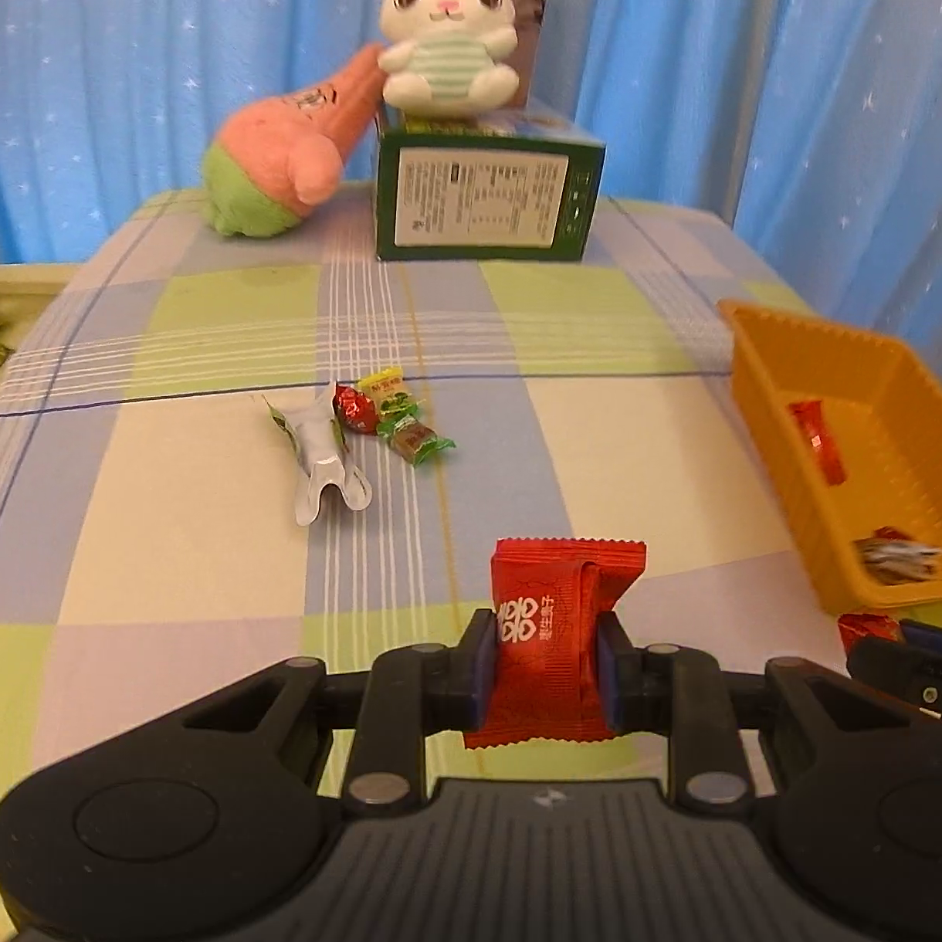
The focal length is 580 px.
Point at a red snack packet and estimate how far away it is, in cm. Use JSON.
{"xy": [557, 620], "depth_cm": 13.2}
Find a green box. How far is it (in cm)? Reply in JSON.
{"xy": [487, 192], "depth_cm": 47.0}
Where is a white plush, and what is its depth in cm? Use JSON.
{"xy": [448, 56], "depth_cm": 39.4}
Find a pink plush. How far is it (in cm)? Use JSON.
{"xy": [286, 160], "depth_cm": 43.6}
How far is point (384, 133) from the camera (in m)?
0.406
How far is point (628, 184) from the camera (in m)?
0.821
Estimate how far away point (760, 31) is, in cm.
54.5
